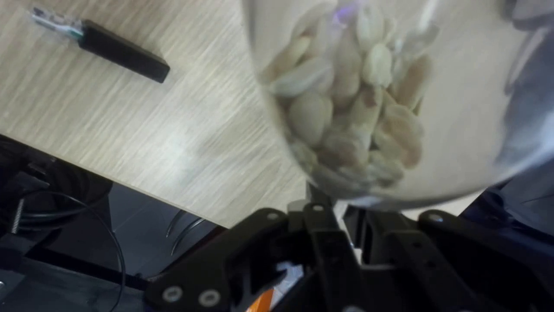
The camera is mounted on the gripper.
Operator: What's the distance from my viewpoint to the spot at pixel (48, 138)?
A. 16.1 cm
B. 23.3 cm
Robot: A. 16.1 cm
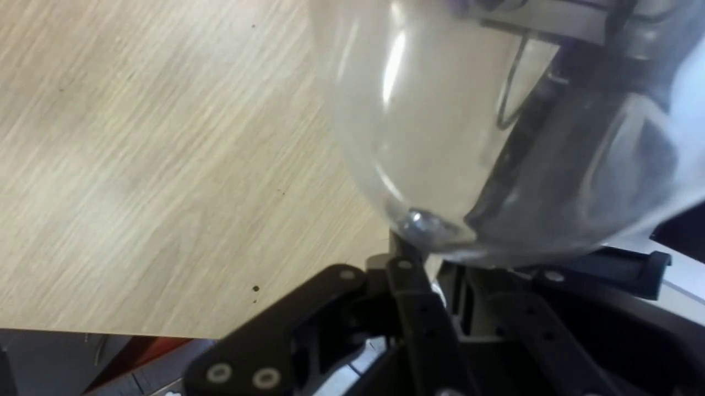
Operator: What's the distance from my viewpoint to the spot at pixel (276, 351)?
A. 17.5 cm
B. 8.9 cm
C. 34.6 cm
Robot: B. 8.9 cm
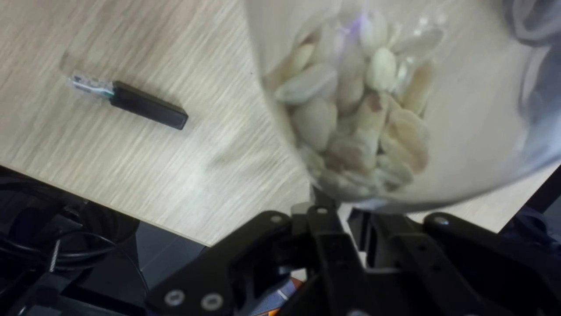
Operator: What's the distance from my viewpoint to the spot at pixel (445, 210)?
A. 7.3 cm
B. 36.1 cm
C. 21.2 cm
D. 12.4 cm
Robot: B. 36.1 cm
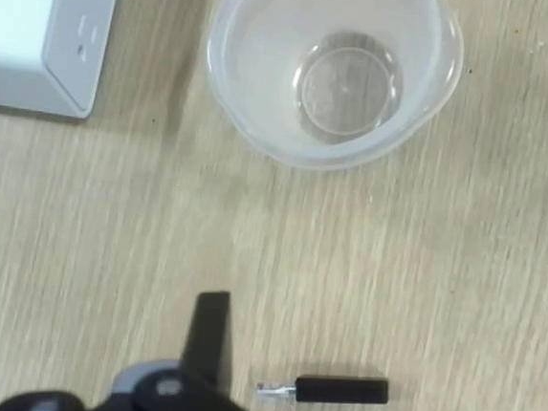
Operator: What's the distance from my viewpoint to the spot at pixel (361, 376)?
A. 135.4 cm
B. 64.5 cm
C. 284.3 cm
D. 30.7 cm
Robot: D. 30.7 cm
